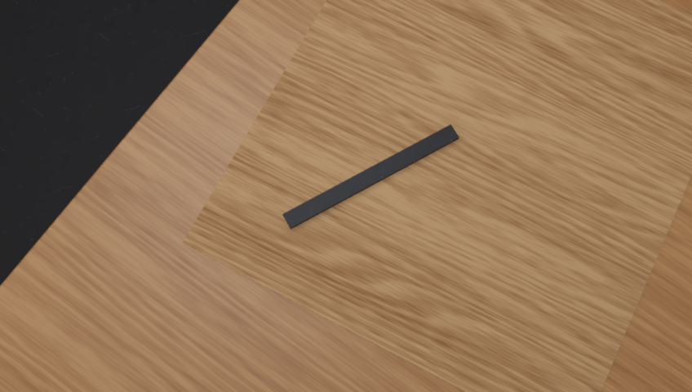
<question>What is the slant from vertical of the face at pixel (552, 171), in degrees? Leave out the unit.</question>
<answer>90</answer>
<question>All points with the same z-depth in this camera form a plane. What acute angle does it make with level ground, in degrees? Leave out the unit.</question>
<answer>16</answer>
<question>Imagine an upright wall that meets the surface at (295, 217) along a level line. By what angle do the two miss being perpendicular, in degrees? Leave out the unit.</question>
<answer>0</answer>
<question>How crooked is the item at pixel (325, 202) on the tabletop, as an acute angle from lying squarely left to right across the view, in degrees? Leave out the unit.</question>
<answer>29</answer>
